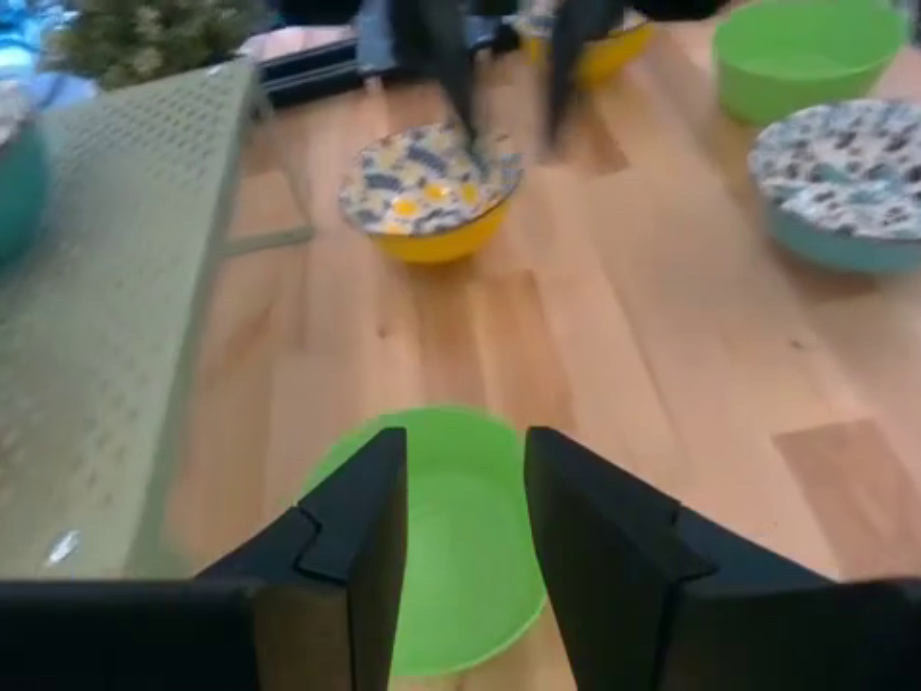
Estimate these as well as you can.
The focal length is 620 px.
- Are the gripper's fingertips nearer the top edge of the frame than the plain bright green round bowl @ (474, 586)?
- Yes.
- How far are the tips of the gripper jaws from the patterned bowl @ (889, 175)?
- 38.4 centimetres.
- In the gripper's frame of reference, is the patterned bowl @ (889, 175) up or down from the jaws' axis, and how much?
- In the tool frame, the vertical correction needed to align with the patterned bowl @ (889, 175) is 3.0 centimetres up.
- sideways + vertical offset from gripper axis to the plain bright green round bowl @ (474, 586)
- It's 1.8 centimetres to the right and 14.1 centimetres down in the gripper's frame.
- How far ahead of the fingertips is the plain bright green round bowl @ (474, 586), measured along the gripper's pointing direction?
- About 13.3 centimetres.
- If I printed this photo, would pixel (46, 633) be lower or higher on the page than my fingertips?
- In the photo, pixel (46, 633) appears lower than the fingertips.
